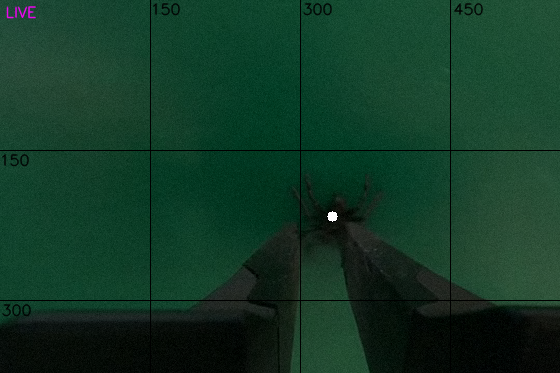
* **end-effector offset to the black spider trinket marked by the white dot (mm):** right 0, then up 9, then forward 3
